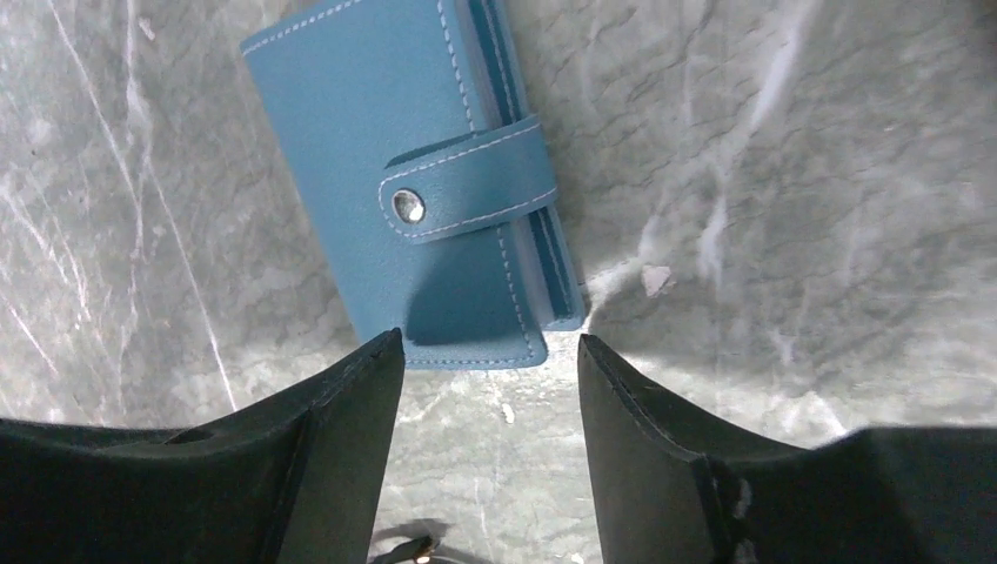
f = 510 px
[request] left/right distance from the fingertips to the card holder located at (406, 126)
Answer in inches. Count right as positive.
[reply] -0.8
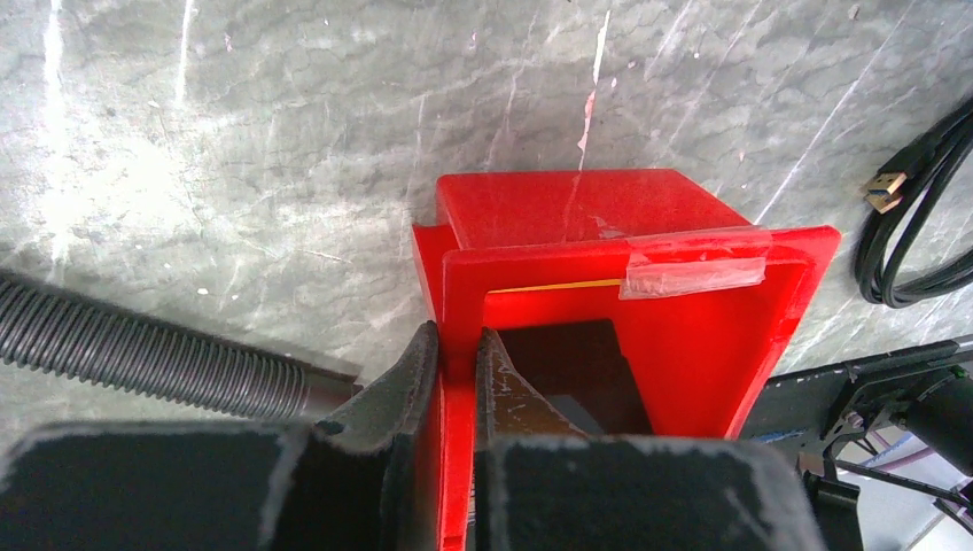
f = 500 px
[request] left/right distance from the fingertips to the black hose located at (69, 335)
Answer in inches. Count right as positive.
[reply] -5.2
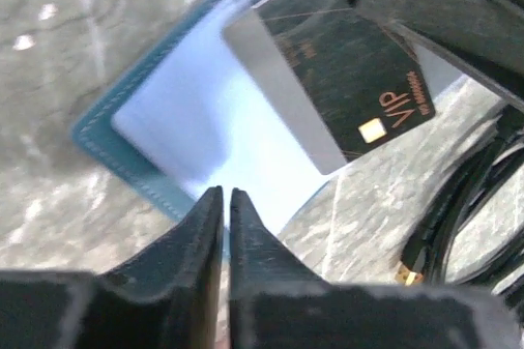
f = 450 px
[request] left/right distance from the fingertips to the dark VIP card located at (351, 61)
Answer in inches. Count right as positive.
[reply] +1.7
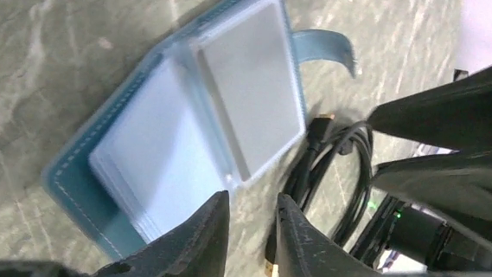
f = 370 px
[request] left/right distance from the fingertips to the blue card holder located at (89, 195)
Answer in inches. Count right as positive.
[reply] -2.4
